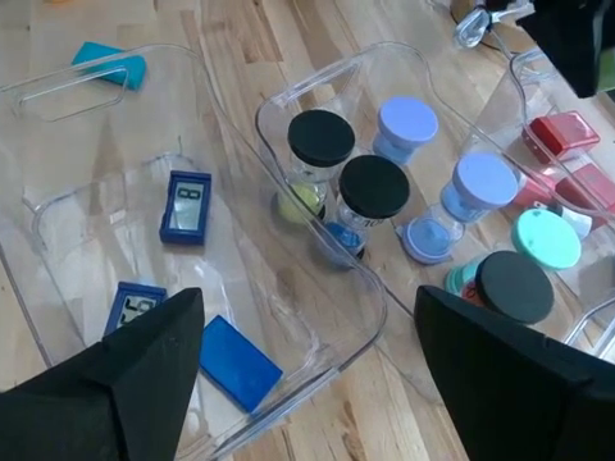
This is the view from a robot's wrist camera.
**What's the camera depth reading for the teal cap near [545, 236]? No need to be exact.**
27 cm.

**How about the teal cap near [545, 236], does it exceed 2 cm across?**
yep

